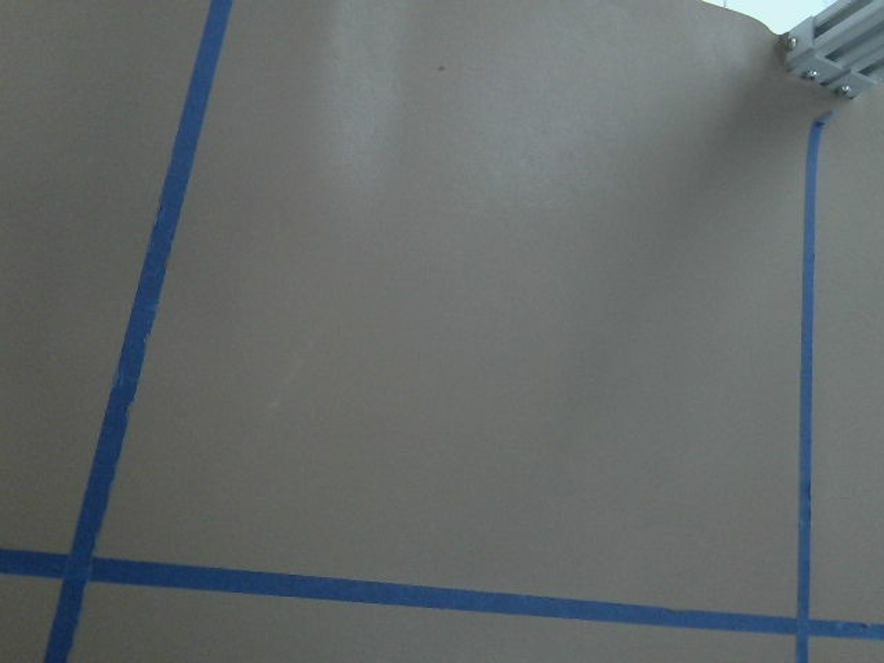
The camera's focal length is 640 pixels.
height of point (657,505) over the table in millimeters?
approximately 0 mm

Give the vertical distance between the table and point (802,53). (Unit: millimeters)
approximately 15 mm

